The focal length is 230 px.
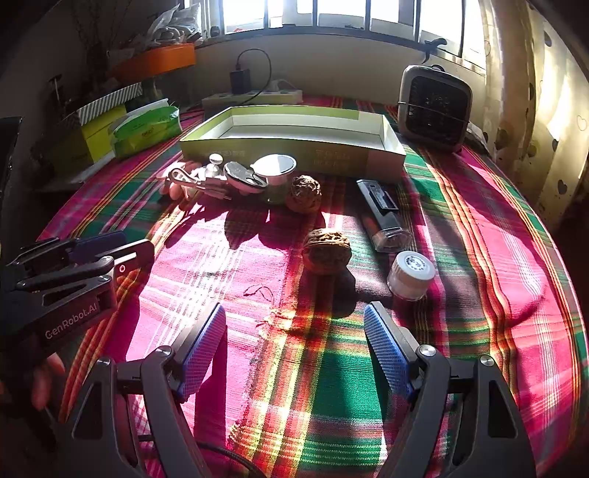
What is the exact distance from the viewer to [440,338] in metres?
0.106

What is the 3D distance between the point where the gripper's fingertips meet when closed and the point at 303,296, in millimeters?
9

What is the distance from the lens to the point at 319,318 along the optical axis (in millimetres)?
120

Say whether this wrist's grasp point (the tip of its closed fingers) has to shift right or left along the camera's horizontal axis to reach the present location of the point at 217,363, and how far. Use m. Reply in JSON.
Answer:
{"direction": "left", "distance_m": 0.041}

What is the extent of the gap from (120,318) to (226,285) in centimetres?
8.2

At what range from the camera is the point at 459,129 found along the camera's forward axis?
243 millimetres

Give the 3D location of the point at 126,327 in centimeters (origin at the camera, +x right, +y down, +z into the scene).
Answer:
(-10.9, 5.3, 11.2)

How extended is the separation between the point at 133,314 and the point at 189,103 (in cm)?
70.8

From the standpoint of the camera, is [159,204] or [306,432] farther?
[159,204]

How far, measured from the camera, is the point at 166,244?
160 millimetres

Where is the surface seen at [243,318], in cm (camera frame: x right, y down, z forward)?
(-2.8, 4.0, 12.1)

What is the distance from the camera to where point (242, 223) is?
0.174 meters

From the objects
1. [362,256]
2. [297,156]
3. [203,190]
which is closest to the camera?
[362,256]

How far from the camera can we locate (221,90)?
1.817 ft

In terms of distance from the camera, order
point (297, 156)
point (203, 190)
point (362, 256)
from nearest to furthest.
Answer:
point (362, 256) < point (203, 190) < point (297, 156)

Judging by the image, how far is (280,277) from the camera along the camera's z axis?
14.0 cm

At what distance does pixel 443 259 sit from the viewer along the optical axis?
0.477ft

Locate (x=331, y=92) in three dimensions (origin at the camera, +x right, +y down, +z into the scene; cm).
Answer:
(10.9, -43.2, 52.3)

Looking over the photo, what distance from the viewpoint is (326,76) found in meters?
0.489

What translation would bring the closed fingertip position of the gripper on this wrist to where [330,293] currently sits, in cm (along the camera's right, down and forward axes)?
(2.1, -0.9, 0.0)

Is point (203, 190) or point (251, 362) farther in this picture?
point (203, 190)

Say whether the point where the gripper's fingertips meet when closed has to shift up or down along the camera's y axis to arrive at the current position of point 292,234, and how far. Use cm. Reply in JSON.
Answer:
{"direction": "up", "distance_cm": 4.5}

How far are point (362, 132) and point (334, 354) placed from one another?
1.029 ft

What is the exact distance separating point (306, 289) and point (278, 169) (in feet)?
0.309

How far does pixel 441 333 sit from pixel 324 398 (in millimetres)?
80

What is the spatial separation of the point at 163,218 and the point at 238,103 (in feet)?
1.400

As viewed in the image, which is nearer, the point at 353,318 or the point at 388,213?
the point at 353,318
